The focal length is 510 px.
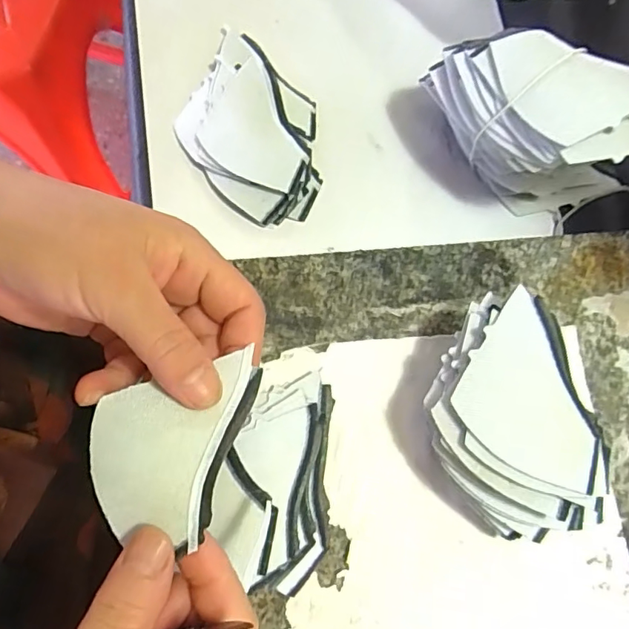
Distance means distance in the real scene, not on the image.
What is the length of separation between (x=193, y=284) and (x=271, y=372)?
8.1 centimetres

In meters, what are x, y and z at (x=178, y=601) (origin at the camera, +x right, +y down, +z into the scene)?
(-0.052, 0.109, 0.182)

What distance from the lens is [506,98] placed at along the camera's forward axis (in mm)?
292

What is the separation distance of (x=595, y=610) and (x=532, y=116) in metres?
0.258

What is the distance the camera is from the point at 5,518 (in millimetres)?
318

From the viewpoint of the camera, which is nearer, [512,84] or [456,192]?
[512,84]

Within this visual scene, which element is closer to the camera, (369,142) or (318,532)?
(318,532)

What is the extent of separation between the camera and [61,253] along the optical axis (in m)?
0.185

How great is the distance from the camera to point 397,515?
0.266 metres

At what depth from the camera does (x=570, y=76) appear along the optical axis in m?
0.287

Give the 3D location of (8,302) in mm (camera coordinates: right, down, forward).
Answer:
(-131, -5, 211)

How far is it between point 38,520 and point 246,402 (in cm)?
29.2

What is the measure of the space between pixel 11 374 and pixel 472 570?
33.3 cm

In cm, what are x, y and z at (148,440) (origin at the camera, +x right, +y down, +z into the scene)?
(-6.6, 5.0, 19.5)

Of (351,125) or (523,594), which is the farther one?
(351,125)

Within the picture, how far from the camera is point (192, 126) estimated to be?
343 mm

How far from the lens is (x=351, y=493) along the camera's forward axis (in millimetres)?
266

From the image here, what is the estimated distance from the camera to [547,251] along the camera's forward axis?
1.029 feet

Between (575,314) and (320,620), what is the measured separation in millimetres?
220

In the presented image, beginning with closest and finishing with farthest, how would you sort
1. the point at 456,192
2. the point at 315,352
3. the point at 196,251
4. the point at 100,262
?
the point at 100,262, the point at 196,251, the point at 315,352, the point at 456,192

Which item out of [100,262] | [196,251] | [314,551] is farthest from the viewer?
[314,551]

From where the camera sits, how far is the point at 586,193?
35.4 centimetres

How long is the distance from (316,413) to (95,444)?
4.40 inches
